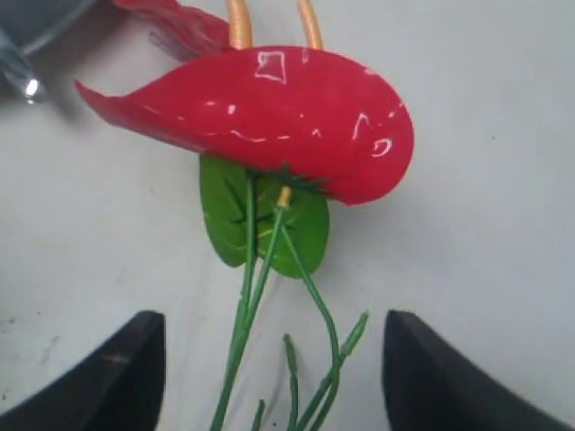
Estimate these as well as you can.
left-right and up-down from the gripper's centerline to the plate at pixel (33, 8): left: 4 inches, up: 3 inches
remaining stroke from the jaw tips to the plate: 4 inches
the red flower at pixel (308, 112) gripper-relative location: right: 0 inches, up: 2 inches, forward: 2 inches
